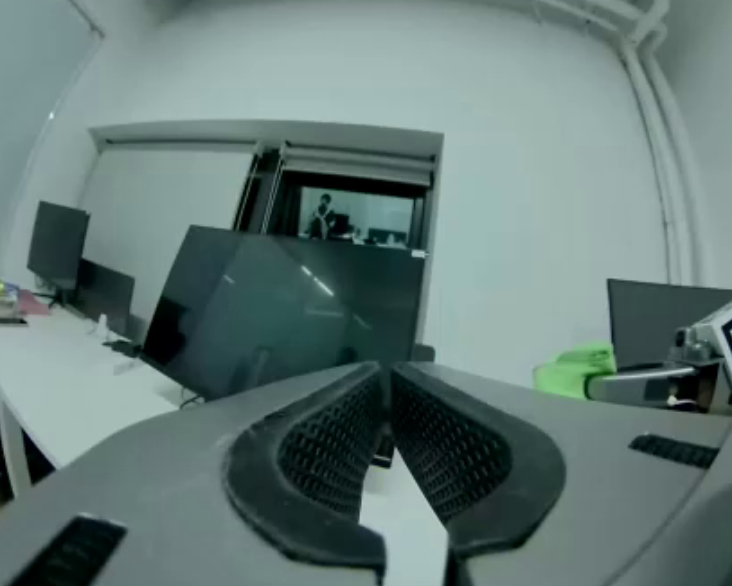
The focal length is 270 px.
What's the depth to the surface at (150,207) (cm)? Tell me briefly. Close to 115.9 centimetres.
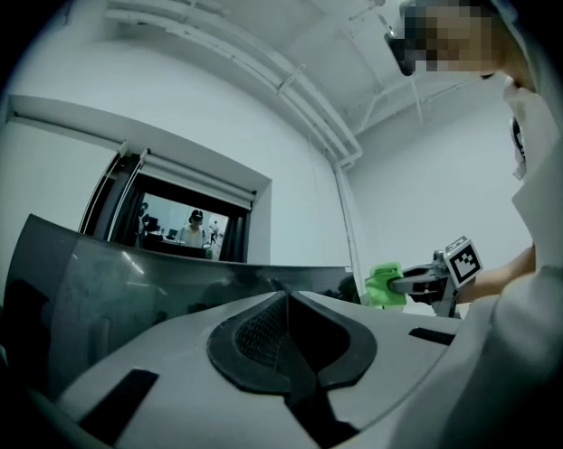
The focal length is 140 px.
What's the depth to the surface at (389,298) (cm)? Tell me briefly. Close to 22.8 centimetres.
